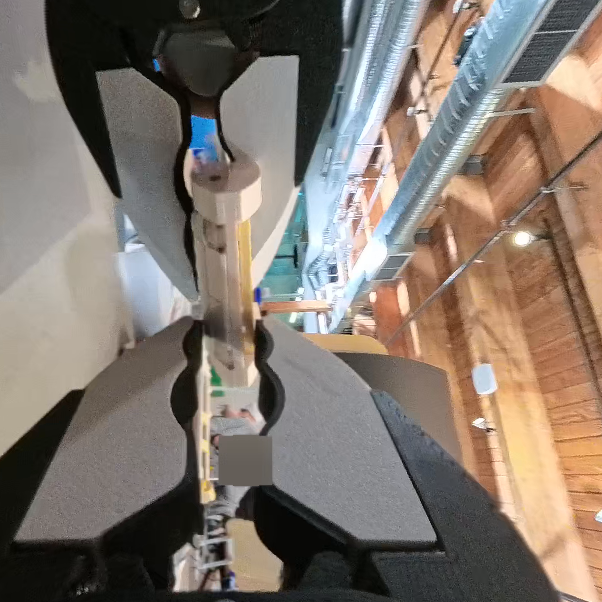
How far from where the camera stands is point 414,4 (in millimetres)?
4823

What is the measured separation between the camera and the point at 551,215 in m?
3.712

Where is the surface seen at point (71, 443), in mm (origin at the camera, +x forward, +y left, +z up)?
(70, 46, -28)

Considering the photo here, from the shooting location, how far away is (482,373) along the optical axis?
3819 millimetres

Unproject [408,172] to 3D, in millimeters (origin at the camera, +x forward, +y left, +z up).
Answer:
(4255, -957, 1181)

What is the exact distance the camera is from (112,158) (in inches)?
5.60

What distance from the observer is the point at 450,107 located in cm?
346.6

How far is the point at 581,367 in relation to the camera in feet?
11.094

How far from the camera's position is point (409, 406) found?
0.776 m

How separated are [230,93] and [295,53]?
2.4cm

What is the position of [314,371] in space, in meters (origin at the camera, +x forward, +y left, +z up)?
(0.101, -0.003, -0.018)

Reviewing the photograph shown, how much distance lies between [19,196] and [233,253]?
12.9 centimetres

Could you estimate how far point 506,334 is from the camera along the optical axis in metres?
3.933

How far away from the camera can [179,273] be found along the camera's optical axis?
0.538 feet
